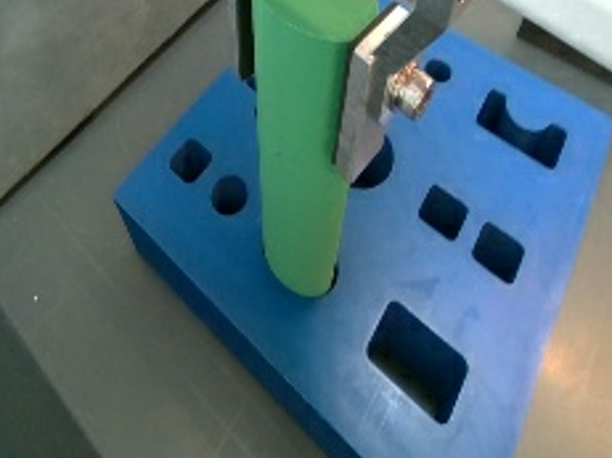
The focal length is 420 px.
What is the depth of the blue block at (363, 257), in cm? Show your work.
True span ≈ 24.6 cm
Opposite edges: (123, 183), (556, 317)
Span in pixels = √((556 − 123)² + (317 − 183)²) = 453 px
Depth = focal length × true span / span in pixels = 420 × 24.6 / 453 = 22.8 cm
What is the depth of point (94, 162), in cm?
32.7
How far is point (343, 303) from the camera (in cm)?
21.6
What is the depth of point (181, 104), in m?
0.352
